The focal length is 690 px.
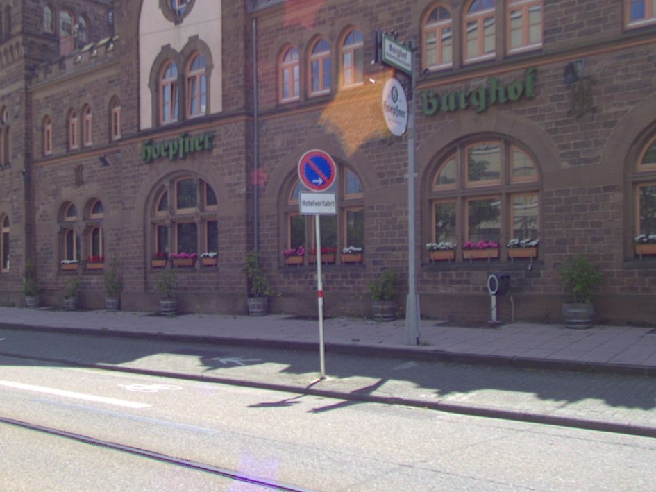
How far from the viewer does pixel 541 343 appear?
38.1 ft

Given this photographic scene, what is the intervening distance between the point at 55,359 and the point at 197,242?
716 centimetres

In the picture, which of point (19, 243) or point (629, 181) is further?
point (19, 243)

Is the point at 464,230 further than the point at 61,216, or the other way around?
the point at 61,216

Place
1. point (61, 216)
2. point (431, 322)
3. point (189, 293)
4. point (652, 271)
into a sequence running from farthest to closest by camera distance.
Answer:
point (61, 216), point (189, 293), point (431, 322), point (652, 271)

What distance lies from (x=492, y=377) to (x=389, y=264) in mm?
6600

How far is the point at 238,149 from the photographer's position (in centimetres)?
1821

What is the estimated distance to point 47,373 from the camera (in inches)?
423

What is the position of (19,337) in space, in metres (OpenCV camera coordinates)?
(-7.56, 2.19, 16.08)

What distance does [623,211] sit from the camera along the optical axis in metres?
13.8

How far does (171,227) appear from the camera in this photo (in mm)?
19898

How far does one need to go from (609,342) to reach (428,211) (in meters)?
5.42

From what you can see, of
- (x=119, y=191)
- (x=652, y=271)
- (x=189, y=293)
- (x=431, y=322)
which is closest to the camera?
(x=652, y=271)

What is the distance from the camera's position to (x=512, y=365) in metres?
10.5

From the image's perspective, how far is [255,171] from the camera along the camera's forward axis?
18.4m

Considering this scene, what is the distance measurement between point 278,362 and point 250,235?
717 centimetres

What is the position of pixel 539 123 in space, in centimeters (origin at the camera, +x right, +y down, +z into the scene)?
(410, -233, 1459)

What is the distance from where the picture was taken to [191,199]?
64.2ft

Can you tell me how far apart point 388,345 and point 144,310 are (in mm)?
10341

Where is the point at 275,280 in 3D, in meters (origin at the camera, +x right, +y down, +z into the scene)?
(-1.40, 0.87, 17.97)

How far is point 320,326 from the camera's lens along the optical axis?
15133mm

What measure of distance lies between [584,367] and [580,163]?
528 centimetres
